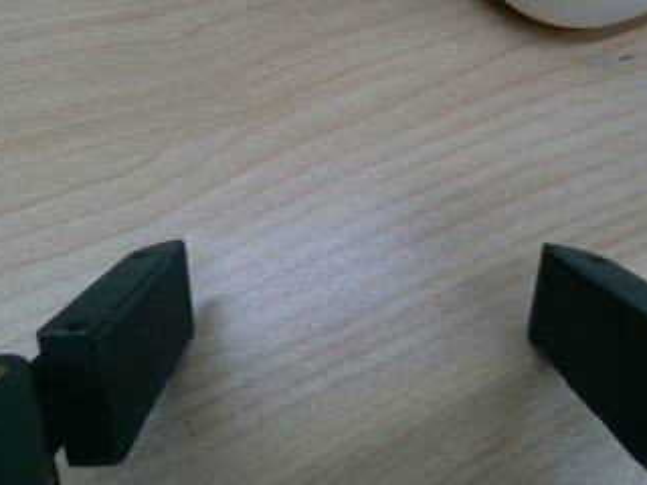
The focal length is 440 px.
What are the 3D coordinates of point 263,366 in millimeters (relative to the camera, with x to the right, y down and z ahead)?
(-14, 28, 100)

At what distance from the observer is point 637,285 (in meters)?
0.07

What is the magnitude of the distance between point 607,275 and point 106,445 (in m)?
0.08

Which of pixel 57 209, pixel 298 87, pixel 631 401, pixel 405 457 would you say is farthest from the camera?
pixel 298 87

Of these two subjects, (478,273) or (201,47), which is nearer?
(478,273)

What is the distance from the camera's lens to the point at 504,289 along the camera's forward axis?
0.11 meters

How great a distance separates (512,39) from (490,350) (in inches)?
4.37

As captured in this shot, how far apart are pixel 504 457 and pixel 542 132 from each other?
0.09 meters

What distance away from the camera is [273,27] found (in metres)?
0.15

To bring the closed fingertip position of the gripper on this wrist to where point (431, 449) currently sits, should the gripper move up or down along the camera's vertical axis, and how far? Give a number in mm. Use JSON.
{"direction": "down", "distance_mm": 36}

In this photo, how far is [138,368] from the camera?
0.07 metres

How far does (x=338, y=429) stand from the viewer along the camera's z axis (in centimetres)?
9.4

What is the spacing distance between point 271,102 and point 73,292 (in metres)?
0.08

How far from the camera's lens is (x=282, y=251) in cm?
11.3

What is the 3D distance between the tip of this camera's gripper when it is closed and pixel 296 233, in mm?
19

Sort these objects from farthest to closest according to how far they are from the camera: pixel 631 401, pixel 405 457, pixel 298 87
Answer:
pixel 298 87
pixel 405 457
pixel 631 401

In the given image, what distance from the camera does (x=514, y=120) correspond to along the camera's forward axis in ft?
0.44

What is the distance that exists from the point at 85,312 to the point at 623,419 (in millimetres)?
82

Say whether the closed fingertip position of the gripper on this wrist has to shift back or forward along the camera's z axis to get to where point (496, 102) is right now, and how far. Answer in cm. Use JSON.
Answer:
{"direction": "forward", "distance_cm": 2.4}

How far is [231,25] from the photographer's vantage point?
0.15m

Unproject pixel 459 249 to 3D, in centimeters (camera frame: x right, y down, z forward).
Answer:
(3.5, 0.2, 11.4)

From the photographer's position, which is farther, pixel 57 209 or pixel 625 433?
pixel 57 209

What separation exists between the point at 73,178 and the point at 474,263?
111 mm

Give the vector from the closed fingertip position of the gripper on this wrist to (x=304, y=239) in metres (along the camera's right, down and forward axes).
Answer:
(-0.014, -0.008, 0.001)

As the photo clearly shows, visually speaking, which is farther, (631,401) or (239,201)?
(239,201)

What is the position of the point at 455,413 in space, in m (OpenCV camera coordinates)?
(0.029, 0.037, 0.095)

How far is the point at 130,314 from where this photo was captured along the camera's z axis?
6.8cm
